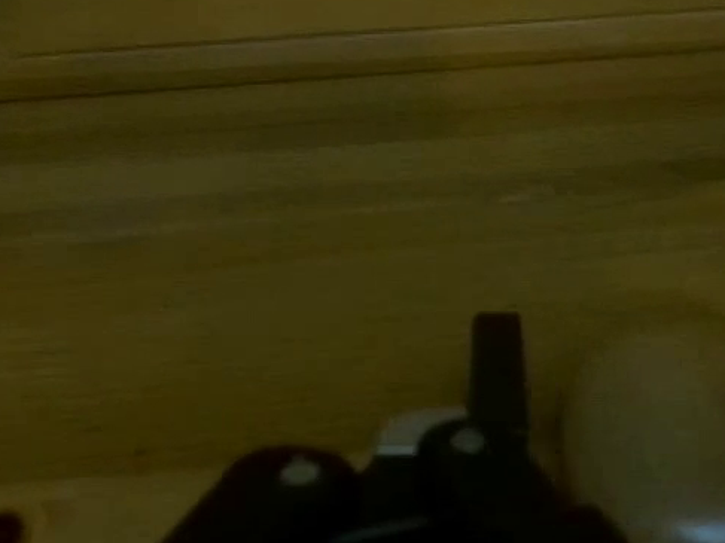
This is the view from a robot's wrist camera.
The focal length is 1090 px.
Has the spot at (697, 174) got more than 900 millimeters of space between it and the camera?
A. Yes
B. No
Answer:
B
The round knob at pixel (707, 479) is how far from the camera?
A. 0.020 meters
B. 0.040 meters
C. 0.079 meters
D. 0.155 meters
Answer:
D
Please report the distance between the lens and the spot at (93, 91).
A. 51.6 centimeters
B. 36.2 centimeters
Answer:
A
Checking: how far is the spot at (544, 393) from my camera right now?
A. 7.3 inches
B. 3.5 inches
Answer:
A
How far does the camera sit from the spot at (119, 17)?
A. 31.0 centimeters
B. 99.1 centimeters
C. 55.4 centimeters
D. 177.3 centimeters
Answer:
C
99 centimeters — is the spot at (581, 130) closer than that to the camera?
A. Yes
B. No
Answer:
A
